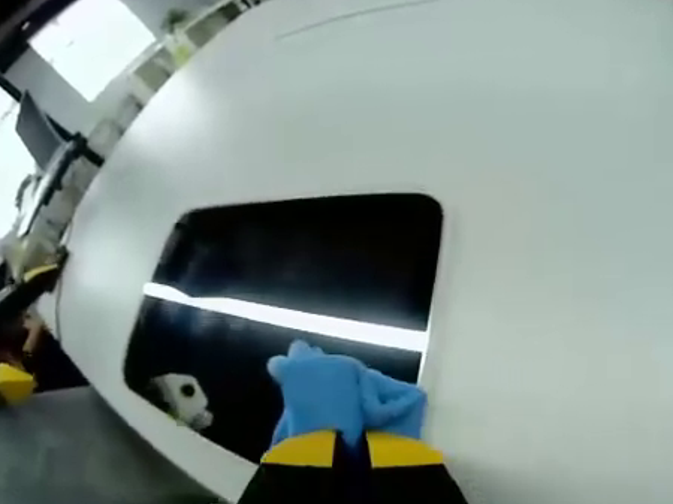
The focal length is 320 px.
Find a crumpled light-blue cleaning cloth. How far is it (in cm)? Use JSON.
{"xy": [343, 395], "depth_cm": 11.2}
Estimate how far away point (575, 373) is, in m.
0.103
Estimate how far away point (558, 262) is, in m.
0.123
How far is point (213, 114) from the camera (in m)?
0.349
